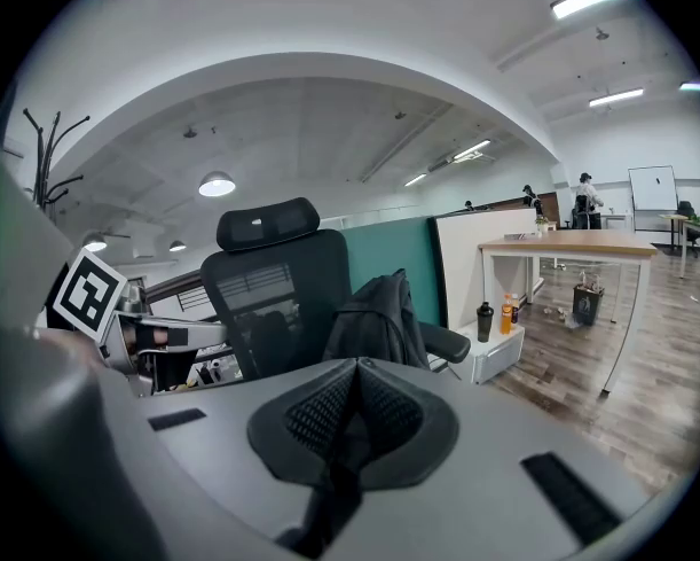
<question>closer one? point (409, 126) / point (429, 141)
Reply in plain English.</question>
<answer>That would be point (409, 126).</answer>
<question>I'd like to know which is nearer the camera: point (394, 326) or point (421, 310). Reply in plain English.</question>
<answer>Point (394, 326), by the look of it.</answer>
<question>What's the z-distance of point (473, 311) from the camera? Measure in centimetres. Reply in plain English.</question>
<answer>Looks like 102.5 cm.</answer>
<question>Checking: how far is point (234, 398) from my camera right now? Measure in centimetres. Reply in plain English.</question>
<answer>Around 5.6 cm.</answer>
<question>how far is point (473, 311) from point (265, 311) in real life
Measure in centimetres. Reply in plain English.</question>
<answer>Around 123.0 cm.</answer>
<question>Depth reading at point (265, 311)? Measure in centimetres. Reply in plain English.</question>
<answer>I'd estimate 52.2 cm.</answer>
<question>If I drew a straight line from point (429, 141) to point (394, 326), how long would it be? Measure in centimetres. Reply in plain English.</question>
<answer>It's about 541.6 cm.</answer>
